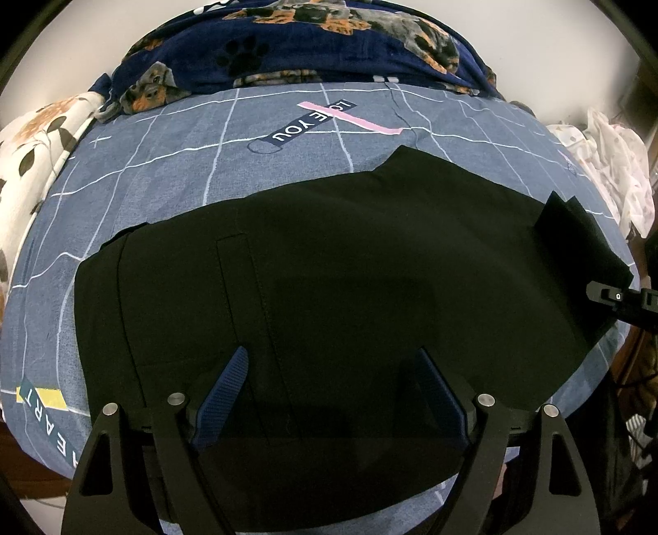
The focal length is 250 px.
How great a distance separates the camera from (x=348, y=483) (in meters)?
0.094

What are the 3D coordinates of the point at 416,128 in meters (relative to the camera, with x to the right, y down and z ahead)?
(0.111, -0.191, 0.269)

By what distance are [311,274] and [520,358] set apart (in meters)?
0.158

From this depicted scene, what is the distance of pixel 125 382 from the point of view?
96 millimetres

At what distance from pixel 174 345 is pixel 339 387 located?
0.292 ft

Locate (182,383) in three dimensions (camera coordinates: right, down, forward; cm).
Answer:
(-7.6, 5.4, 10.6)

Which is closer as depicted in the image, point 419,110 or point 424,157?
point 424,157

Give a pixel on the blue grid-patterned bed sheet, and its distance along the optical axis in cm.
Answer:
(173, 173), 20.2 cm

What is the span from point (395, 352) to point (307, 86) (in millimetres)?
383

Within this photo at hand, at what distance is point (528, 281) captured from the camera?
6.55 inches

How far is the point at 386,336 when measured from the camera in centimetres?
13.2

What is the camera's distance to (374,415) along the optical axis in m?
0.116

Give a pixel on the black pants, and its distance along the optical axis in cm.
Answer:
[350,268], 14.2 cm

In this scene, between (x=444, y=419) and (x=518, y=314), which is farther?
(x=518, y=314)

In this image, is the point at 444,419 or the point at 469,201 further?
the point at 469,201

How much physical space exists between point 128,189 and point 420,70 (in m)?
0.486

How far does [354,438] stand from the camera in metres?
0.110

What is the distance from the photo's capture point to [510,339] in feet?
0.464

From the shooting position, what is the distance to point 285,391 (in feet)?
0.381
